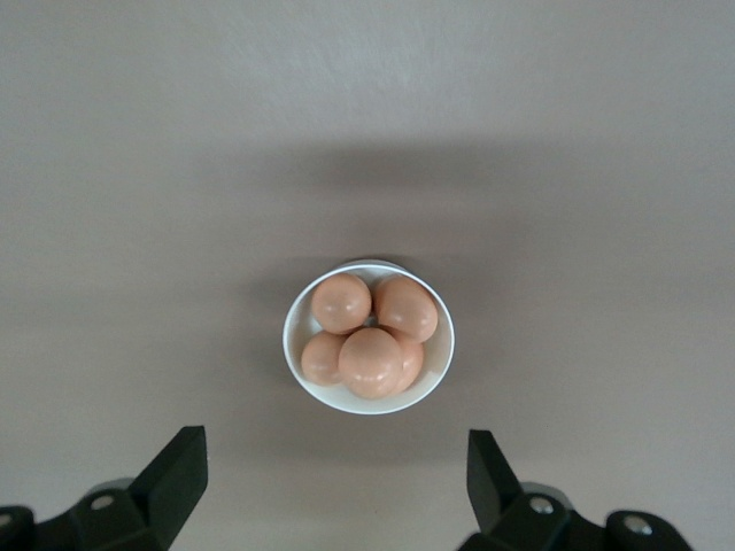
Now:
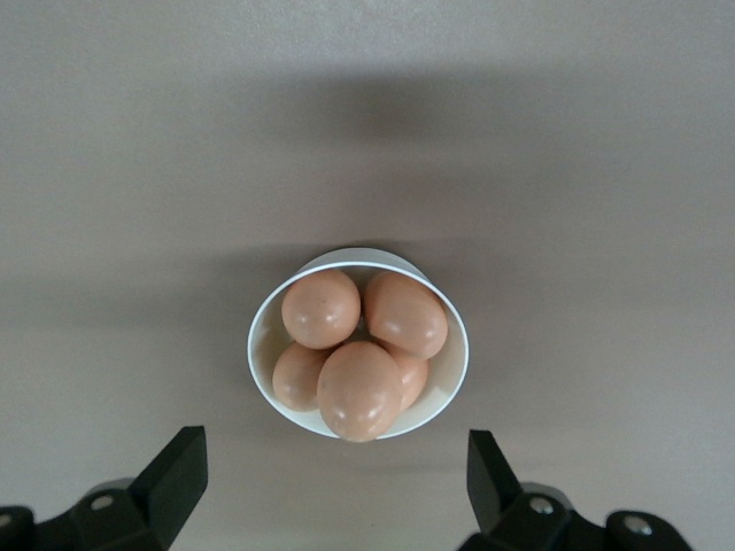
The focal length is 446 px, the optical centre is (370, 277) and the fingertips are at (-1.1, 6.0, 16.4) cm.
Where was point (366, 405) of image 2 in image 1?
[376, 371]
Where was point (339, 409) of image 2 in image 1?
[356, 373]
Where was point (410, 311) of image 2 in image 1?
[409, 305]
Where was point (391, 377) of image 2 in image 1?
[394, 352]
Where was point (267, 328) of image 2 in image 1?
[299, 319]
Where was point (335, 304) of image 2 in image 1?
[353, 298]
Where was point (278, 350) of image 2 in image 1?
[307, 336]
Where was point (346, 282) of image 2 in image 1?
[360, 284]
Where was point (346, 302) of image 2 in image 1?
[361, 297]
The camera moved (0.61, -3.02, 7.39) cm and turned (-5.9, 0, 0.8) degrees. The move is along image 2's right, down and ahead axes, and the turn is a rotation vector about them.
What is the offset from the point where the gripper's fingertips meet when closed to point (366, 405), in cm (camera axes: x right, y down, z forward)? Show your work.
In image 1: (376, 371)
Lens distortion: small
Without the rotation = (376, 371) rotated by (5.9, 0, -0.8) degrees = (377, 324)
Disparity in y = 324 − 405 = -81 px
Pixels from centre = 324 − 277 = 47 px
Depth = (focal length × move down − pixels from centre × move ahead) ÷ disparity = (446 × (-3.02) − 47 × 7.39) ÷ (-81) = (-1346.92 − 347.33) ÷ (-81) = -1694.25 ÷ (-81) = 20.9 cm
Right of the camera = (x − centre x) × depth ÷ focal length = (366 − 370) × 20.9 ÷ 446 = -0.2 cm
Down from the camera = (y − centre y) × depth ÷ focal length = (405 − 277) × 20.9 ÷ 446 = 6.0 cm
From the fingertips = (right, down, depth) − fingertips = (-0.2, 6.0, 20.9) − (-1.1, 6.0, 16.4) = (0.9, 0.0, 4.5) cm
Is that point where the fingertips would close? no
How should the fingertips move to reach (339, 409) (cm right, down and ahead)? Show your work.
In image 1: (356, 373)
Lens distortion: small
Without the rotation = (356, 373) rotated by (5.9, 0, -0.8) degrees = (357, 326)
Disparity in y = 326 − 409 = -83 px
Pixels from centre = 326 − 277 = 49 px
Depth = (focal length × move down − pixels from centre × move ahead) ÷ disparity = (446 × (-3.02) − 49 × 7.39) ÷ (-83) = (-1346.92 − 362.11) ÷ (-83) = -1709.03 ÷ (-83) = 20.6 cm
Right of the camera = (x − centre x) × depth ÷ focal length = (339 − 370) × 20.6 ÷ 446 = -1.4 cm
Down from the camera = (y − centre y) × depth ÷ focal length = (409 − 277) × 20.6 ÷ 446 = 6.1 cm
From the fingertips = (right, down, depth) − fingertips = (-1.4, 6.1, 20.6) − (-1.1, 6.0, 16.4) = (-0.3, 0.1, 4.2) cm
Is that point where the fingertips would close? no
